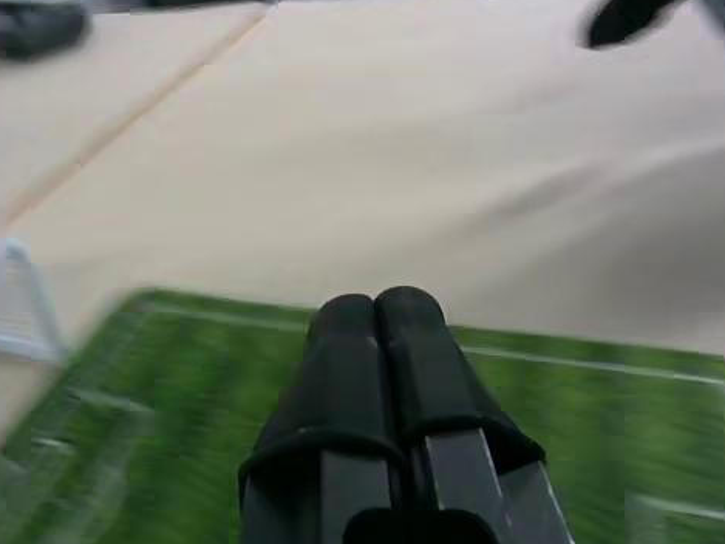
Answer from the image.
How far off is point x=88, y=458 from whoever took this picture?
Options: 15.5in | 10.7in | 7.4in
7.4in
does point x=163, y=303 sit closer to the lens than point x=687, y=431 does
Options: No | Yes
No
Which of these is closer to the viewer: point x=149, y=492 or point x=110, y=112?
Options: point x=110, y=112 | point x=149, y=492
point x=149, y=492
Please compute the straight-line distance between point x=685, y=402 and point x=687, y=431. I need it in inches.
0.5in
